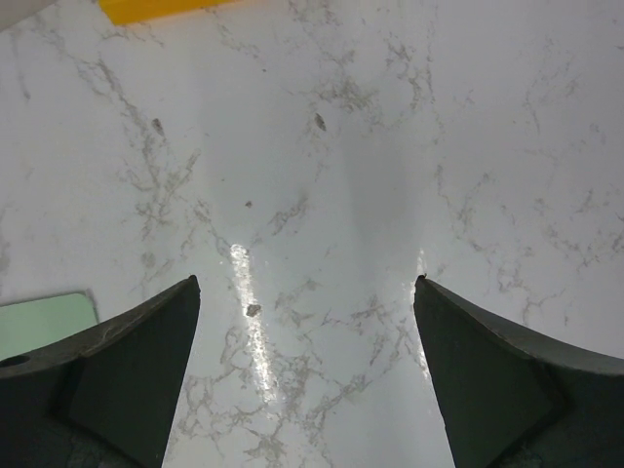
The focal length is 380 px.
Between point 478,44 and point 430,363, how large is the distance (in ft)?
0.741

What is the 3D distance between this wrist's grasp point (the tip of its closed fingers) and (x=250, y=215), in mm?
153

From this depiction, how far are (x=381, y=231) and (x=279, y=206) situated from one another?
0.256ft

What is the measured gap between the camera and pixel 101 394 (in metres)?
0.081

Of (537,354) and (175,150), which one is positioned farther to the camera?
(175,150)

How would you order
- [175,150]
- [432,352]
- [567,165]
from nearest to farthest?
[432,352]
[567,165]
[175,150]

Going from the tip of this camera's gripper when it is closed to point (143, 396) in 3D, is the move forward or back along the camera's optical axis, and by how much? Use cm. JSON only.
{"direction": "back", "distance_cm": 4.9}

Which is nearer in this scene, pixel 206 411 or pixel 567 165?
pixel 567 165

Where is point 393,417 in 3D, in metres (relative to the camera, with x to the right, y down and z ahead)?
(0.063, 0.138, 0.286)

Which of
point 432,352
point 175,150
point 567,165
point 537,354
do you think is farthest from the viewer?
point 175,150

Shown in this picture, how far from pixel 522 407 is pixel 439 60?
0.809ft

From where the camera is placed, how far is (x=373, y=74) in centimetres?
26.8

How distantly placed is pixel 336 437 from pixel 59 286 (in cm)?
26.3

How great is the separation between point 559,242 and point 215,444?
30.4 centimetres

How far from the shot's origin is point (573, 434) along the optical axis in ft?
0.201

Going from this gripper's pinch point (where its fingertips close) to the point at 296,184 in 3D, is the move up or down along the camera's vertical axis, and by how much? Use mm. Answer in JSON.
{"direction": "up", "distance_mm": 58}

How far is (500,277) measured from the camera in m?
0.266

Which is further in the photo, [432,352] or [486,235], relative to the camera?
[486,235]

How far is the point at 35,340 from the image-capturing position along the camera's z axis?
1.078 ft

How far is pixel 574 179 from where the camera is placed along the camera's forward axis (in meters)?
0.253

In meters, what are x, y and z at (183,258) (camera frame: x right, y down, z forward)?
(-0.101, 0.019, 0.303)

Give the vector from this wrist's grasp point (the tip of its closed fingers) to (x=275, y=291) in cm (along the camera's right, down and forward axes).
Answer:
(-2.5, 2.2, 14.4)

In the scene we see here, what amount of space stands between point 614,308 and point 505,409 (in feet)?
0.790

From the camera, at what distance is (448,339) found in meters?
0.112

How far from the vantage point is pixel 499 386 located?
8.2 centimetres

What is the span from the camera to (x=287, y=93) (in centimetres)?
27.9

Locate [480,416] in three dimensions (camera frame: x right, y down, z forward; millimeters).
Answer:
(42, 44, 92)
